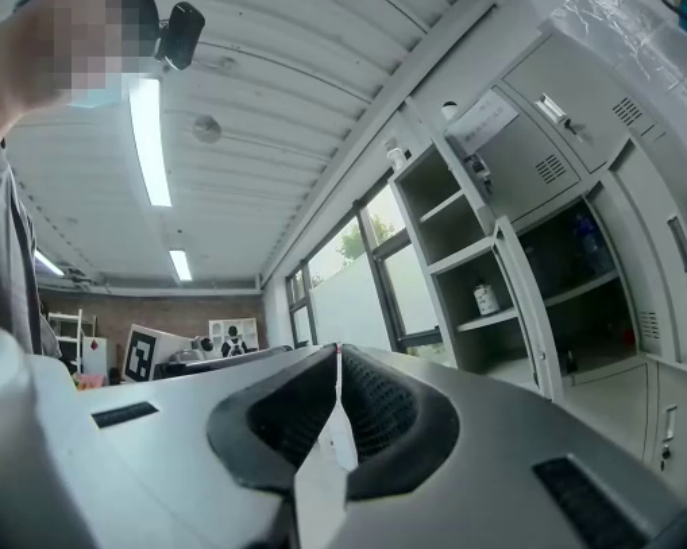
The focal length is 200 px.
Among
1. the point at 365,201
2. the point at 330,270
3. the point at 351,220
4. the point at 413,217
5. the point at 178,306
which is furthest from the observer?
the point at 178,306

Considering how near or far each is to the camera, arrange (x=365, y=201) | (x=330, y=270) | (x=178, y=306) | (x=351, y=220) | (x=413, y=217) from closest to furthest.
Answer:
(x=413, y=217), (x=365, y=201), (x=351, y=220), (x=330, y=270), (x=178, y=306)

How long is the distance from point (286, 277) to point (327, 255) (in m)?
1.625

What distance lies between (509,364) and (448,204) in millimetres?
666

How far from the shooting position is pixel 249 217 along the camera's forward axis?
2.537 m

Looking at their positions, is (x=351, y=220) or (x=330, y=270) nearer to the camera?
(x=351, y=220)

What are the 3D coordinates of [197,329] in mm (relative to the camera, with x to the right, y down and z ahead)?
(-3065, 1242, 3772)

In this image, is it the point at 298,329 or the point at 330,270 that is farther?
the point at 298,329

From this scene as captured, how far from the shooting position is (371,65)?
1037 millimetres

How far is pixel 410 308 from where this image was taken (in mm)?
1706

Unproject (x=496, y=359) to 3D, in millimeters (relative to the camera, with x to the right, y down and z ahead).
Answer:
(654, 383, 747)

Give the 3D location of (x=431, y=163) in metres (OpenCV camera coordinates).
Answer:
(0.376, -0.461, 0.749)

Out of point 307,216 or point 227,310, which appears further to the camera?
point 227,310

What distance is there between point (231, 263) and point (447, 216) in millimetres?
3949

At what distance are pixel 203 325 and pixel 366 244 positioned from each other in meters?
3.965

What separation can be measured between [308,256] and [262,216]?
1067mm

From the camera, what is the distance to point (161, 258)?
2846 mm

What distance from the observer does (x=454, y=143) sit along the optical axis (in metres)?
0.582

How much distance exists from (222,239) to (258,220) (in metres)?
0.768

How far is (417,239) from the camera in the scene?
29.86 inches

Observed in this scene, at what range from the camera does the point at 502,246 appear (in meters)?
0.410

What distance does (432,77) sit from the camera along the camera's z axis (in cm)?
98.9

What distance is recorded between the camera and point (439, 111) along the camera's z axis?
102.1 cm
